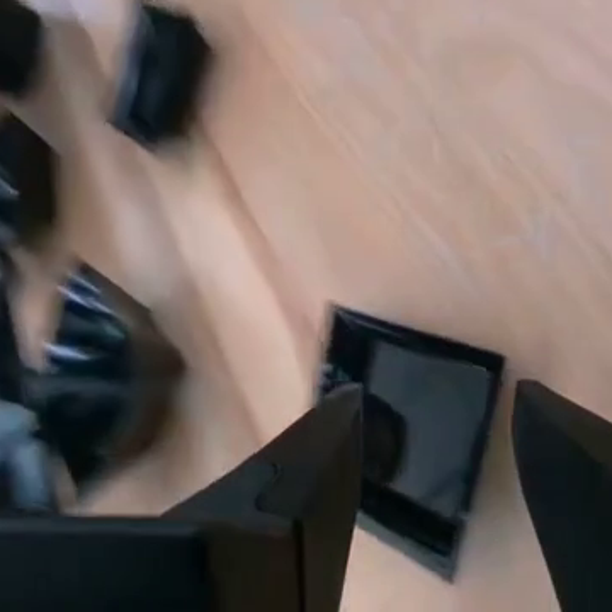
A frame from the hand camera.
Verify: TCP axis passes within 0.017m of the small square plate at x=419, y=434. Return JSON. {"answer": false}
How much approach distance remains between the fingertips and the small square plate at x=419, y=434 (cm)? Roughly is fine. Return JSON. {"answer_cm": 4}
